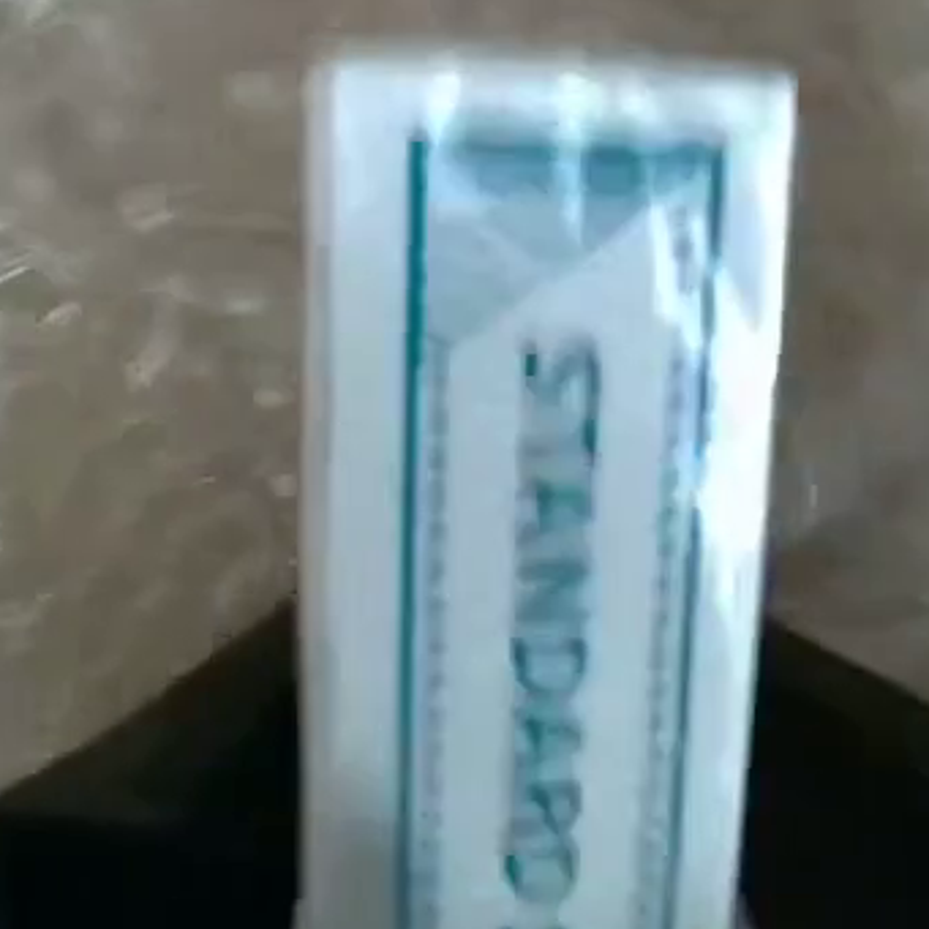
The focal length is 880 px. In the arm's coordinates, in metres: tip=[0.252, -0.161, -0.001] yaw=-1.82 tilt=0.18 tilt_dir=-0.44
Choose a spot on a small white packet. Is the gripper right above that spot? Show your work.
Small white packet: pixel (551, 502)
Going straight down, the gripper lands at: (512, 623)
Gap right in the picture ≈ -0.002 m
Gap up in the picture ≈ 0.025 m
Picture right, in the arm's axes = (cos(yaw), sin(yaw)) = (cos(-1.82), sin(-1.82)) = (-0.247, -0.969)
Picture up, in the arm's axes = (-sin(yaw), cos(yaw)) = (0.969, -0.247)
Move = gap right × picture right + gap up × picture up = -0.002 × (-0.247, -0.969) + 0.025 × (0.969, -0.247) = (0.025, -0.004) m
Target = tip + move = (0.252, -0.161) + (0.025, -0.004) = (0.277, -0.165) m
Distance to move = √(0.025² + (-0.004)²) = 0.025 m
Lined up (within 0.02 m)? 0.025 ≥ 0.02, so no
